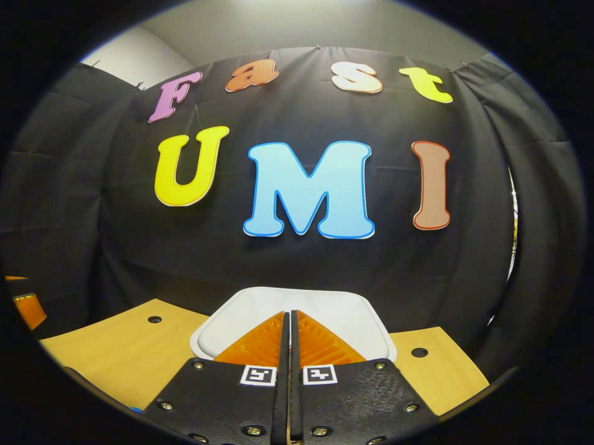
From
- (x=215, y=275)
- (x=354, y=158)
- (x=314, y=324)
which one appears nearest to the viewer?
(x=314, y=324)

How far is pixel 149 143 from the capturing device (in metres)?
0.581

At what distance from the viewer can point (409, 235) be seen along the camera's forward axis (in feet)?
1.596

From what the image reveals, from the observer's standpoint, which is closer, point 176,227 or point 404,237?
point 404,237

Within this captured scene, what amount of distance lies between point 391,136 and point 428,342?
73.0 centimetres

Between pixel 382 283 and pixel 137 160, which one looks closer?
pixel 382 283

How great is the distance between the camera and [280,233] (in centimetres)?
50.4

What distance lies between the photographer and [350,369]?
61 millimetres

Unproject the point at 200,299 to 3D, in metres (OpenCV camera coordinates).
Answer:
(-0.343, 0.308, 0.592)

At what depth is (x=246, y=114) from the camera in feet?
1.746

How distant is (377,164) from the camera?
47.5 cm

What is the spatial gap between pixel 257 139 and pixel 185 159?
0.845 feet

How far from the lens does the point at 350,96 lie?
0.485 meters

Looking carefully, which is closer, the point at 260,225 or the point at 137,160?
the point at 260,225

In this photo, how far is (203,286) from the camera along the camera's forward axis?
0.577 metres

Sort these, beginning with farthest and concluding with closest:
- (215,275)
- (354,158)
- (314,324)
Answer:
(215,275), (354,158), (314,324)

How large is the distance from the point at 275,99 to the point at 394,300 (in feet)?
2.634

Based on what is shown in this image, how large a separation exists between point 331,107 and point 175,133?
561mm

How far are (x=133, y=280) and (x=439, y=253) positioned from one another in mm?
1177

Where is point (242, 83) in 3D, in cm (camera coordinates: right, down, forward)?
(-19.5, -59.2, 54.3)

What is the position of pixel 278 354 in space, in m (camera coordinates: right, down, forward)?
(-0.009, 0.079, 0.083)

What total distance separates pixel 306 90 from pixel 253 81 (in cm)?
21.3

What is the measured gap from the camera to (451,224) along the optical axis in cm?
47.0
